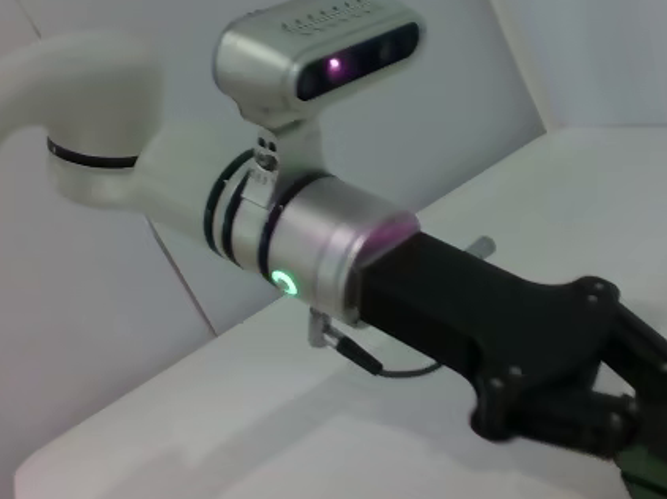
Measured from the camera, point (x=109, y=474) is 729 millimetres away.
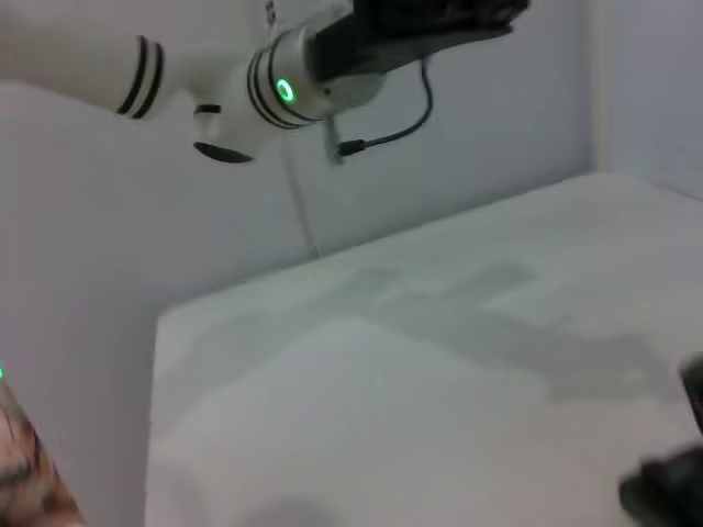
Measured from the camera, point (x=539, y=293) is 640 millimetres away.
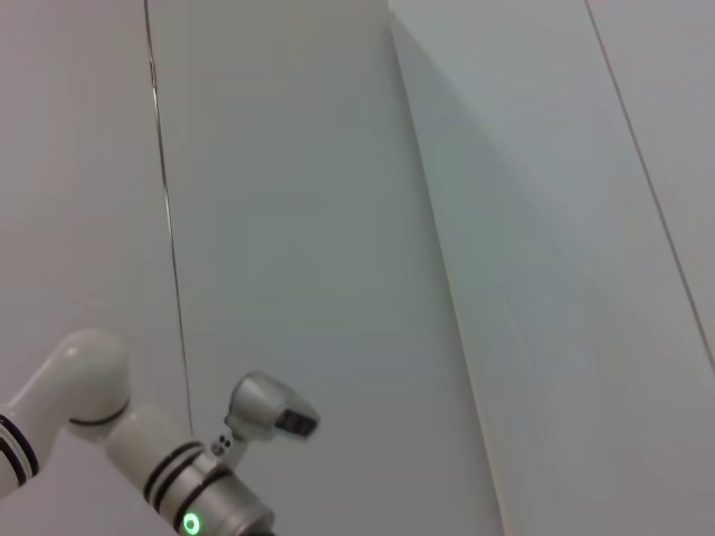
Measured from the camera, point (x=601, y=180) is 705 millimetres away.
